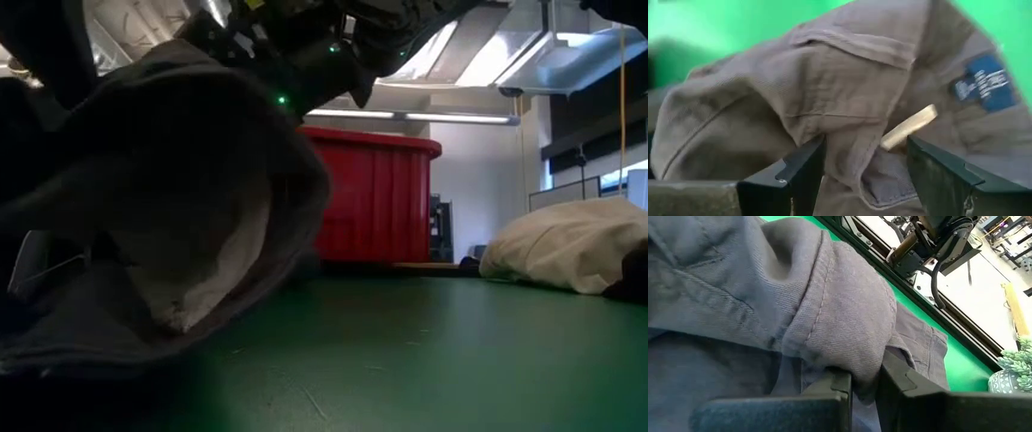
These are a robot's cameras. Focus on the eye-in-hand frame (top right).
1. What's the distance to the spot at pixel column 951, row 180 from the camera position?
64mm
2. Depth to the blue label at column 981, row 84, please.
147mm
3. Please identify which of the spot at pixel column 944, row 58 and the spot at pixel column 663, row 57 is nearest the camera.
the spot at pixel column 944, row 58
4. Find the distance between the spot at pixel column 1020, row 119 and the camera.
136mm
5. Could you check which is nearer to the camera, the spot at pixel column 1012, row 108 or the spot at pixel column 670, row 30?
the spot at pixel column 1012, row 108
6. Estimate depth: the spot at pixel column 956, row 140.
154mm
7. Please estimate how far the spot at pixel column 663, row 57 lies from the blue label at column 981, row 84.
553mm
